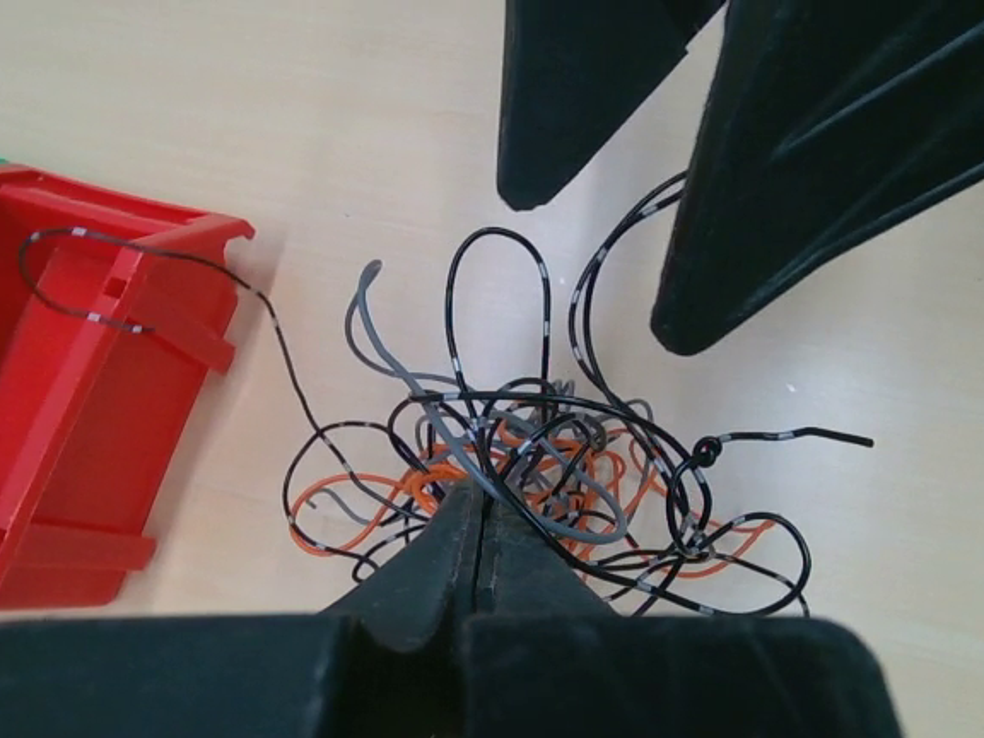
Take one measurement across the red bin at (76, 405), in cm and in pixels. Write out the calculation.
Physical span ≈ 17.5 cm
Edges: (108, 192), (108, 602)
Span in pixels = 602 - 192 = 410 px
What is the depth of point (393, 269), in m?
0.305
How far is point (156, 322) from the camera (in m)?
0.247
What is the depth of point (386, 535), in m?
0.276
